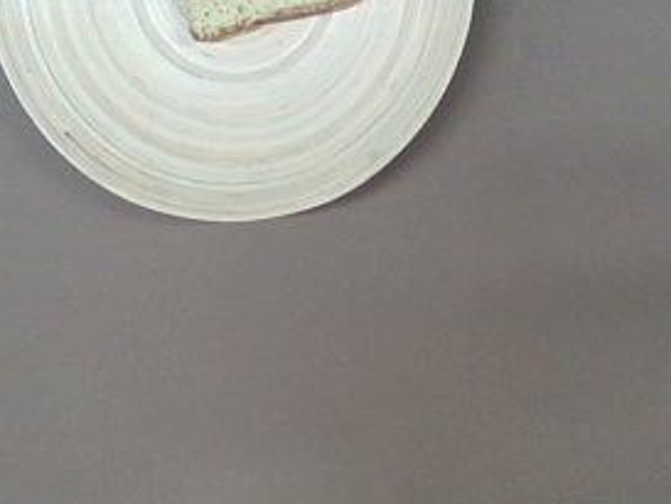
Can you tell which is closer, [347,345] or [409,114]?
[409,114]

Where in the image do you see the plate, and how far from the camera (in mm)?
(116,47), 603 mm

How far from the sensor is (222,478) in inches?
26.59

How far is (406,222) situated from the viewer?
63.7 cm

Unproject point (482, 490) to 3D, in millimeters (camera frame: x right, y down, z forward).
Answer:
(103, 165, 670)

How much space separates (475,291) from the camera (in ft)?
2.110

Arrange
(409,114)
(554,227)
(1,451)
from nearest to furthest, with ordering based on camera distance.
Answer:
(409,114)
(554,227)
(1,451)

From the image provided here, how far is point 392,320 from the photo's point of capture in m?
0.650

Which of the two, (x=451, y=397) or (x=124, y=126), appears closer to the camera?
(x=124, y=126)

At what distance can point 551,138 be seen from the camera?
24.45 inches

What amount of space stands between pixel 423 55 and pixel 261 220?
0.156 m

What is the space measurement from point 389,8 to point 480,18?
0.218 ft

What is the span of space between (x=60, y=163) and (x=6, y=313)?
0.111 metres

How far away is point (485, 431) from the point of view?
0.662 meters

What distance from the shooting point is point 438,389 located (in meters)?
0.657

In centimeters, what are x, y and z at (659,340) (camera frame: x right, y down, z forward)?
(21.9, 5.9, 64.4)

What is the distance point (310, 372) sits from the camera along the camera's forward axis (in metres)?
0.659

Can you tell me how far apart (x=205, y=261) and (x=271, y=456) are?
5.66 inches
